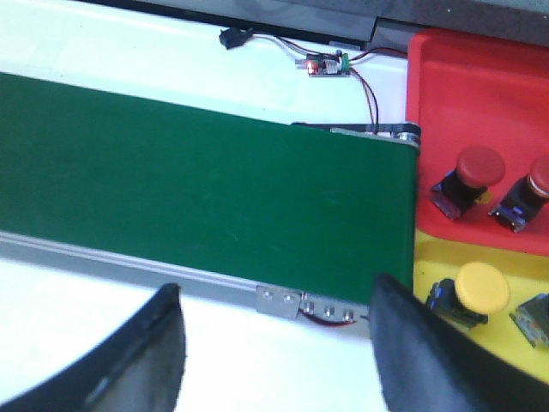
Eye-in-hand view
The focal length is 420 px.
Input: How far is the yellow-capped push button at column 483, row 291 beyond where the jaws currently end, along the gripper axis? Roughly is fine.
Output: about 16 centimetres
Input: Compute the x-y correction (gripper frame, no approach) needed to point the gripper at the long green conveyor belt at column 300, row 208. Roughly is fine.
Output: 2 centimetres to the right, 5 centimetres down
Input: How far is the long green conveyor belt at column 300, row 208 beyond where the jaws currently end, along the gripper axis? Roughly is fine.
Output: about 21 centimetres
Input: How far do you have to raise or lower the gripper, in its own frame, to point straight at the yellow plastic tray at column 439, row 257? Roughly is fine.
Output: 12 centimetres down
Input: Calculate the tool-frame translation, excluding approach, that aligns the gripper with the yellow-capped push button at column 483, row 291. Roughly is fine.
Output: 14 centimetres to the right, 10 centimetres down
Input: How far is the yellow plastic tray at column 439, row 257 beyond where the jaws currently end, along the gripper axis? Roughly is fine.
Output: about 24 centimetres
